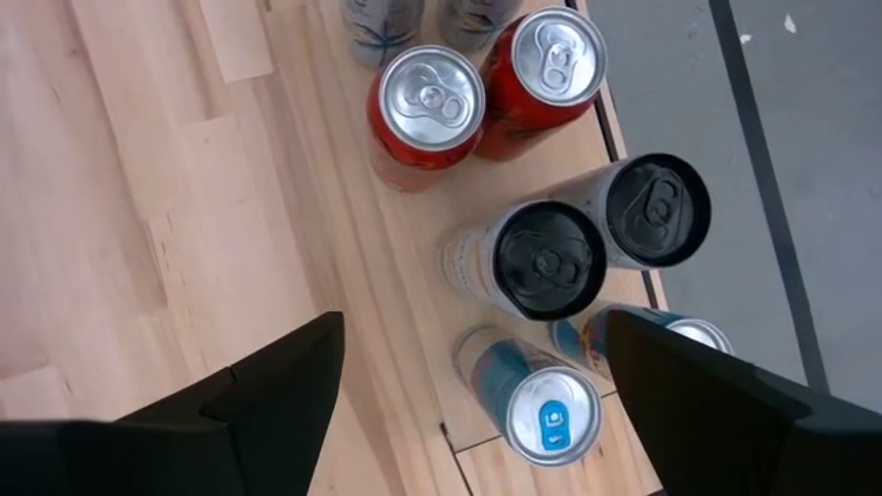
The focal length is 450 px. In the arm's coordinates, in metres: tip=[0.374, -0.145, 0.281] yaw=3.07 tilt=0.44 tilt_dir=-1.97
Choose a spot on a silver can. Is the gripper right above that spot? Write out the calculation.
Silver can: at (381, 21)
Where the gripper would land: (404, 292)
Error right in the image: about -0.021 m
Error up in the image: about 0.167 m
Image right, in the arm's axes = (cos(yaw), sin(yaw)) = (cos(3.07), sin(3.07)) = (-0.997, 0.072)
Image up, in the arm's axes = (-sin(yaw), cos(yaw)) = (-0.072, -0.997)
Move = error right * image right + error up * image up = -0.021 * (-0.997, 0.072) + 0.167 * (-0.072, -0.997) = (0.009, -0.168) m
New position = tip + move = (0.374, -0.145) + (0.009, -0.168) = (0.383, -0.313) m
Distance to move = sqrt(0.009^2 + (-0.168)^2) = 0.168 m
Lined up (within 0.02 m)? 0.168 >= 0.02, so no
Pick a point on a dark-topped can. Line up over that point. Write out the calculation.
Dark-topped can: at (641, 197)
Where the gripper would land: (404, 292)
Error right in the image: about 0.103 m
Error up in the image: about 0.049 m
Image right, in the arm's axes = (cos(yaw), sin(yaw)) = (cos(3.07), sin(3.07)) = (-0.997, 0.072)
Image up, in the arm's axes = (-sin(yaw), cos(yaw)) = (-0.072, -0.997)
Move = error right * image right + error up * image up = 0.103 * (-0.997, 0.072) + 0.049 * (-0.072, -0.997) = (-0.106, -0.041) m
New position = tip + move = (0.374, -0.145) + (-0.106, -0.041) = (0.268, -0.186) m
Distance to move = sqrt((-0.106)^2 + (-0.041)^2) = 0.114 m
Lined up already (within 0.02 m)? 0.114 >= 0.02, so no
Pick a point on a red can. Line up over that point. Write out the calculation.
Red can: at (427, 90)
Where the gripper would land: (404, 292)
Error right in the image: about 0.001 m
Error up in the image: about 0.106 m
Image right, in the arm's axes = (cos(yaw), sin(yaw)) = (cos(3.07), sin(3.07)) = (-0.997, 0.072)
Image up, in the arm's axes = (-sin(yaw), cos(yaw)) = (-0.072, -0.997)
Move = error right * image right + error up * image up = 0.001 * (-0.997, 0.072) + 0.106 * (-0.072, -0.997) = (-0.009, -0.106) m
New position = tip + move = (0.374, -0.145) + (-0.009, -0.106) = (0.365, -0.251) m
Distance to move = sqrt((-0.009)^2 + (-0.106)^2) = 0.106 m
Lined up already (within 0.02 m)? 0.106 >= 0.02, so no
